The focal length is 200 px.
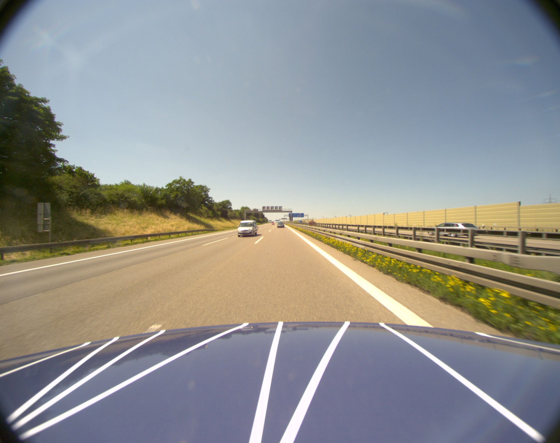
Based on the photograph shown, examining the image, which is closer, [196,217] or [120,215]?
[120,215]

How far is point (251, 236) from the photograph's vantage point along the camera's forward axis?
23117 mm

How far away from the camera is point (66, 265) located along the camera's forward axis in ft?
29.6

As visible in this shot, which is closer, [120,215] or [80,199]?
[80,199]

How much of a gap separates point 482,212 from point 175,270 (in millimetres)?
37673

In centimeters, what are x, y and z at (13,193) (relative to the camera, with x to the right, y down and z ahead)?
(-2144, -238, 1573)

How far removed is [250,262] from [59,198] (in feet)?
83.1

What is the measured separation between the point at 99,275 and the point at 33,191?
20430 millimetres

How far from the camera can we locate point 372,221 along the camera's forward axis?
59.7m

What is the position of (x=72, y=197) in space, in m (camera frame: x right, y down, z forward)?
(-22.57, -2.79, 21.31)

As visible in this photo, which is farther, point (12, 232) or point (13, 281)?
point (12, 232)

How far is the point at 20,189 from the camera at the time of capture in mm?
16420

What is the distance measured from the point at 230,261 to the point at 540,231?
1280 inches

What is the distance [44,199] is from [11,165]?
3801 mm

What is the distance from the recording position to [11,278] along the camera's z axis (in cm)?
688

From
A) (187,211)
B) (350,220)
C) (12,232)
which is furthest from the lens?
(350,220)

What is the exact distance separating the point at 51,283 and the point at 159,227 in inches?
969

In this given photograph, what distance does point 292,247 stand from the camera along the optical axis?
1260cm

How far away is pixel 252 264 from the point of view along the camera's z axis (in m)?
7.72

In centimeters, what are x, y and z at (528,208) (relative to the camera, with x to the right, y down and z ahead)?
(2790, -172, 2213)

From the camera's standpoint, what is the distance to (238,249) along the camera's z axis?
12.3 m

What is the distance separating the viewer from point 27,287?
18.8 ft

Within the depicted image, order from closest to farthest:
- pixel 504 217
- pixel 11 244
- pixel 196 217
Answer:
1. pixel 11 244
2. pixel 504 217
3. pixel 196 217
